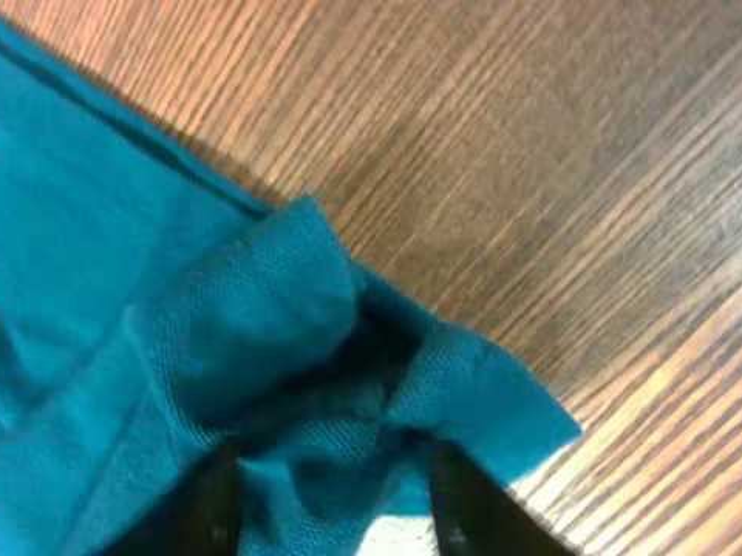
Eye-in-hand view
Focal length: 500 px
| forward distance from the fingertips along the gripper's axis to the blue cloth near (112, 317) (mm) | 64 |
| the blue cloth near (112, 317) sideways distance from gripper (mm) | left: 73 |
